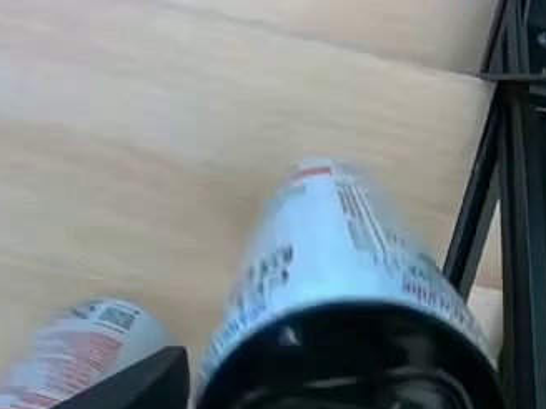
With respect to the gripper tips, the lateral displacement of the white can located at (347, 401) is 0.006 m to the left.
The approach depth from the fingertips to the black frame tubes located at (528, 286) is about 0.074 m.
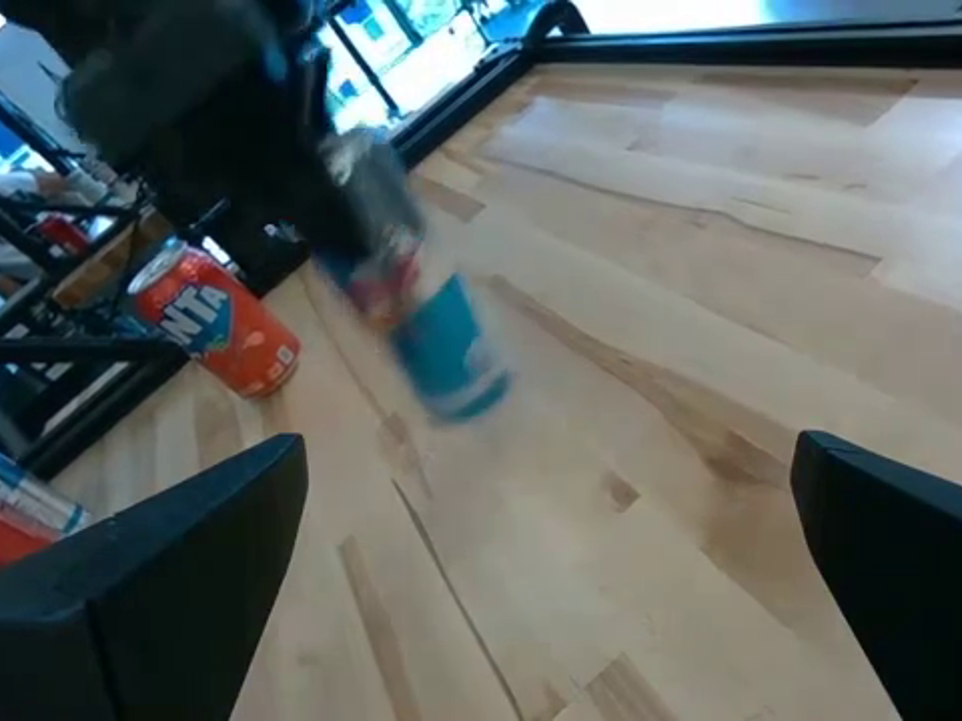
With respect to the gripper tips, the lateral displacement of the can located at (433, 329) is 0.037 m to the left.
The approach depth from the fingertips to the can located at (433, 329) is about 0.172 m.
